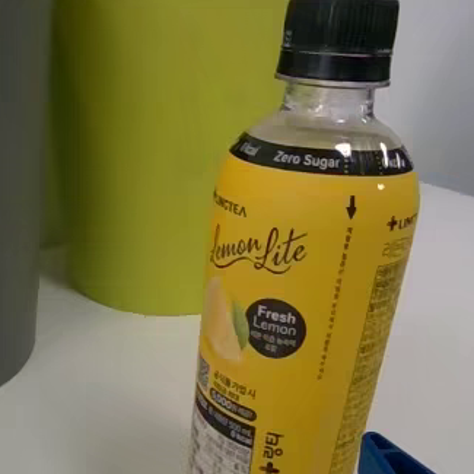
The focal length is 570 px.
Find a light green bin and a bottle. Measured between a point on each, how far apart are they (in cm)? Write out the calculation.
Light green bin: at (149, 86), depth ~ 34.0 cm
Bottle: at (309, 238), depth ~ 15.7 cm
Gap across the image ~ 11.6 cm
Depth gap = 34.0 - 15.7 = 18.3 cm
Straight-line distance = sqrt(gap across the image**2 + depth gap**2) = sqrt(11.6**2 + 18.3**2) = 21.7 cm
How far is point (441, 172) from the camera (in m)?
0.835
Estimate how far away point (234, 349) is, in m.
0.183
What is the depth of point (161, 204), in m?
0.377
